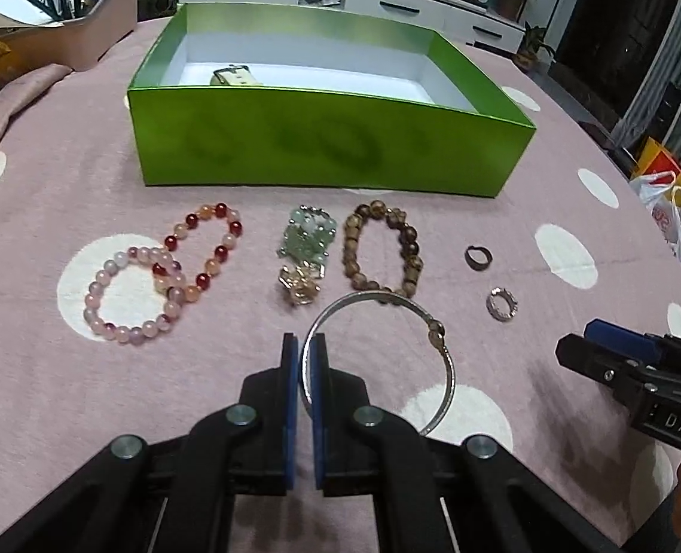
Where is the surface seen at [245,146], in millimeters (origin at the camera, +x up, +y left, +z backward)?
(78, 56, -205)

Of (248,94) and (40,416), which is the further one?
(248,94)

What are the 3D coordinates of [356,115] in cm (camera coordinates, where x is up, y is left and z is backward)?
(9.4, -1.1, -20.1)

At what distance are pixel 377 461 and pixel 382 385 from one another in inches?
4.15

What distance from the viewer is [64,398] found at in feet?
0.424

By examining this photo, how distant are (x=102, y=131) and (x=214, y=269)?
17.5cm

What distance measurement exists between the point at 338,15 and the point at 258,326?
0.322m

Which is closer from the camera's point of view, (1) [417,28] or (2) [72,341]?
(2) [72,341]

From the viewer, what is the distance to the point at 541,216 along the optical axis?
0.294 m

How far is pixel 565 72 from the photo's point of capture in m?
2.168

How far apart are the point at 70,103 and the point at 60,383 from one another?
27.6 centimetres

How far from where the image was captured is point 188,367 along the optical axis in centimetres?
15.8

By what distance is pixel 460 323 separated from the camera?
208 millimetres

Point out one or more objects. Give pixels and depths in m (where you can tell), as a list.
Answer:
- green box (326, 145): 0.216 m
- silver bangle (437, 343)
- counter (1, 380): 0.120 m

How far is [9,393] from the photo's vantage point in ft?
0.388

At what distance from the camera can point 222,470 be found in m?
0.062

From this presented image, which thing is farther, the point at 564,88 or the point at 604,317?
the point at 564,88

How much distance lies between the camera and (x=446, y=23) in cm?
165.2
